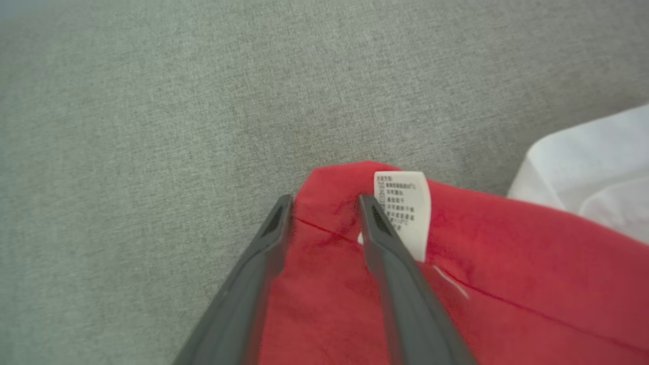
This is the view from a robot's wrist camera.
Prompt: From this vantage point, how far off is point 104,271?
[A] 10.8 cm [B] 5.3 cm
Response: A

Prompt: Roughly how far is point 387,135 from point 311,211 in the actual scene?
[A] 4.8 cm [B] 2.4 cm
Response: A

Prompt: How much farther from the camera is point 206,44 than point 311,211?
[A] 5.2 cm [B] 10.7 cm [C] 2.5 cm
Response: C

Prompt: Estimate, in the real 3D scene, the distance from point 206,44 to point 141,30.
[A] 1.2 cm [B] 2.3 cm [C] 8.3 cm [D] 4.3 cm
Response: D

Prompt: What's the z-distance of point 387,135 from the camera?
[A] 11.3 cm [B] 34.6 cm [C] 19.8 cm [D] 60.7 cm
Response: A

Prompt: Depth estimate for point 270,51, please.
[A] 12.4 cm [B] 17.4 cm
Response: A

